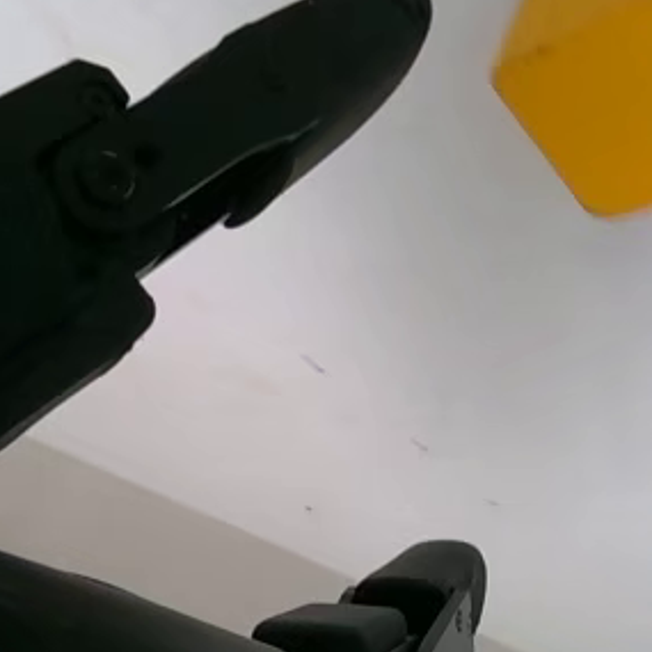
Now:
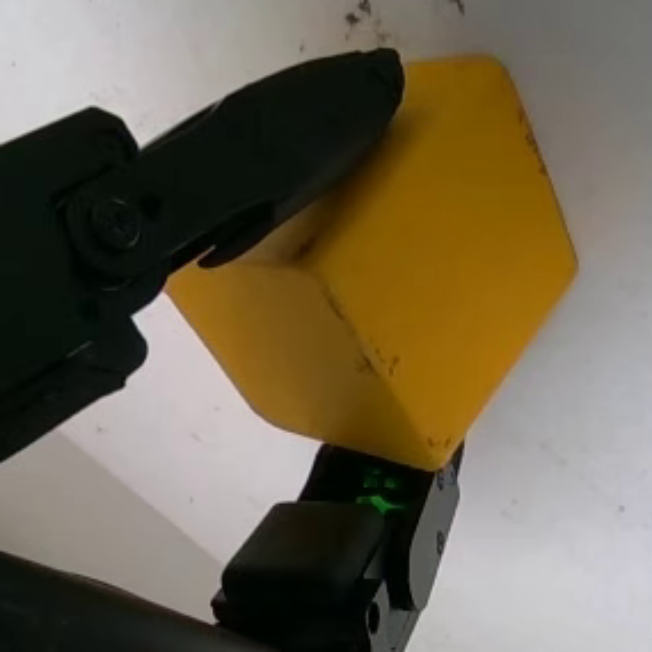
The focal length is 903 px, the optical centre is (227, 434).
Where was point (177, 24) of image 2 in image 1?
out of view
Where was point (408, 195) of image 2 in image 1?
out of view
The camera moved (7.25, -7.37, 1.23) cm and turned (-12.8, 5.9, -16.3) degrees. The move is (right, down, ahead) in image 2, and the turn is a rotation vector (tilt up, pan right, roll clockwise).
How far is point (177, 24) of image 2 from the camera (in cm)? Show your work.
Same point in image 1: out of view, so can't triangulate
Depth: about 18.5 cm
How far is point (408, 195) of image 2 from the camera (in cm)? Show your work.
Same point in image 1: out of view, so can't triangulate
Depth: about 12.3 cm
